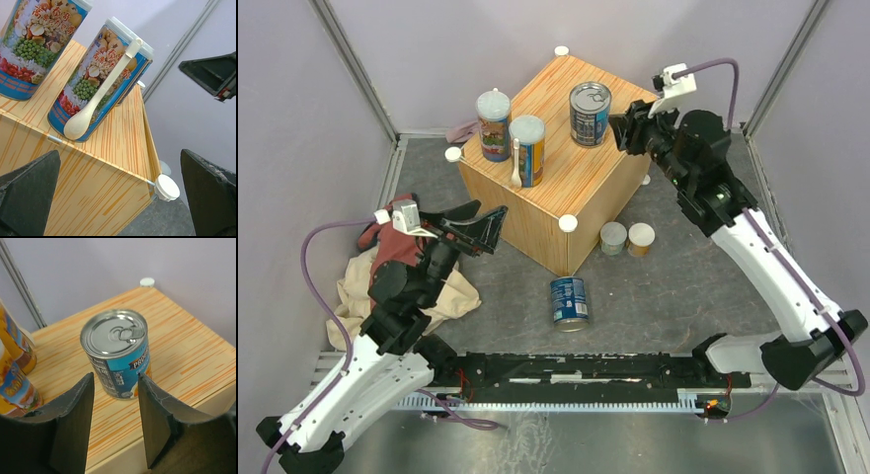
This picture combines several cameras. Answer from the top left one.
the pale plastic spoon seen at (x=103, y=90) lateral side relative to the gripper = Left.
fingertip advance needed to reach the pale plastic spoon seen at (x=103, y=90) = 95 millimeters.
